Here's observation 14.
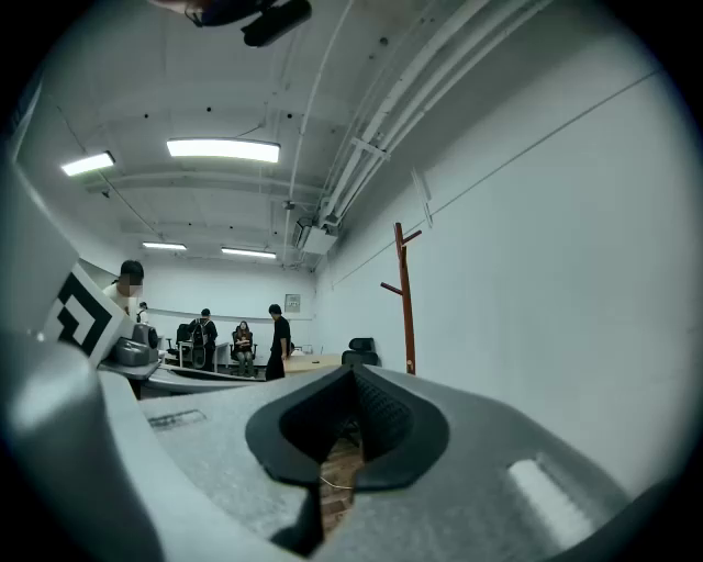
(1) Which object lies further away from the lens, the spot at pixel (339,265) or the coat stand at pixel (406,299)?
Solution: The spot at pixel (339,265)
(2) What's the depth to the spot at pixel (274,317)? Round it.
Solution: 9 feet
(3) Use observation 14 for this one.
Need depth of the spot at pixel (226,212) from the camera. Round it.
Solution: 9 feet
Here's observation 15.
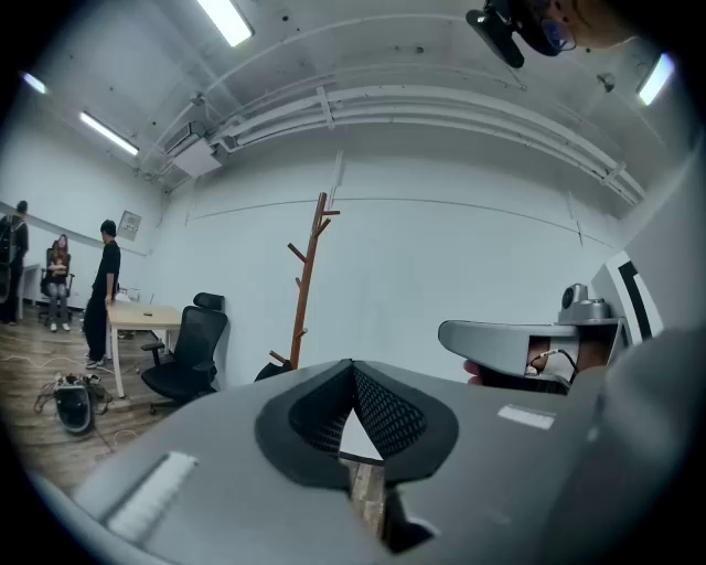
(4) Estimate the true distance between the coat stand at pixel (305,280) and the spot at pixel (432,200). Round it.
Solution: 4 feet
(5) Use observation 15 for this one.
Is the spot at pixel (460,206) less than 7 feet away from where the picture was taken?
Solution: Yes
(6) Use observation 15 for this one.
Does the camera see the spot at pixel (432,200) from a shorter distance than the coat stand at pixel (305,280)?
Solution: No
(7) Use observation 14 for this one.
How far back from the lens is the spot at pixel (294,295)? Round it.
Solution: 15 feet
